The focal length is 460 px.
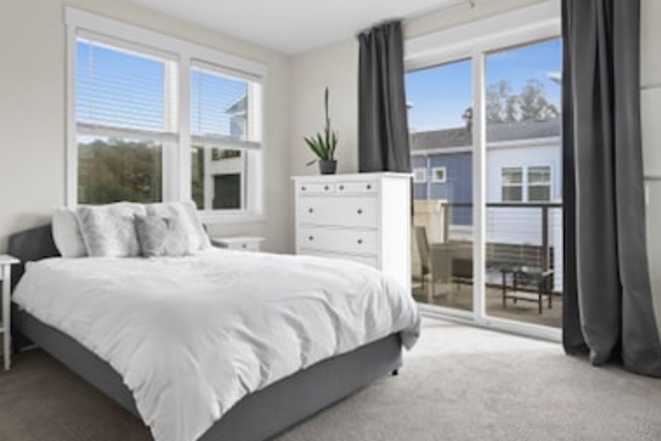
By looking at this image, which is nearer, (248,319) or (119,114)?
(248,319)

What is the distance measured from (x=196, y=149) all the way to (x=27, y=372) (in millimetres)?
2241

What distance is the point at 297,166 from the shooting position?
195 inches

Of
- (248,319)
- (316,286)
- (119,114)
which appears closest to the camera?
(248,319)

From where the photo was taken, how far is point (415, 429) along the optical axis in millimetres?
2190

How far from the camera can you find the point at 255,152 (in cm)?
472

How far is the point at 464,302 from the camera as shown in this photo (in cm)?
423

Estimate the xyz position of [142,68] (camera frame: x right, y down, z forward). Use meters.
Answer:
(-1.59, -1.28, 3.70)

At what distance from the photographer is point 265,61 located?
185 inches

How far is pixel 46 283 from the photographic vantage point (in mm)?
2462

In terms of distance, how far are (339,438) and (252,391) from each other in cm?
54

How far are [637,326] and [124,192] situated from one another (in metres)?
3.68

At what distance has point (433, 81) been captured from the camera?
422 cm

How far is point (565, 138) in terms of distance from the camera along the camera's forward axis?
330cm

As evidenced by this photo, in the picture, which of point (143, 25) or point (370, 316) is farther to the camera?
point (143, 25)

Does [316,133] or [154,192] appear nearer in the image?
[154,192]

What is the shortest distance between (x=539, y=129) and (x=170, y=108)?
3033mm

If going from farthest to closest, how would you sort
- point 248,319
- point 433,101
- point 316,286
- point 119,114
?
point 433,101, point 119,114, point 316,286, point 248,319

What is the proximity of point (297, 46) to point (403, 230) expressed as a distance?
222 cm

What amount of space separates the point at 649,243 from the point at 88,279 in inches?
130

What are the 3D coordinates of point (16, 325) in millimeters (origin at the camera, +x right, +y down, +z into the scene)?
(-2028, 671, 2841)

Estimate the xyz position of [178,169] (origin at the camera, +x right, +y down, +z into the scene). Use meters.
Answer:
(-1.34, -0.45, 3.92)

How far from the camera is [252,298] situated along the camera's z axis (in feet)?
6.30
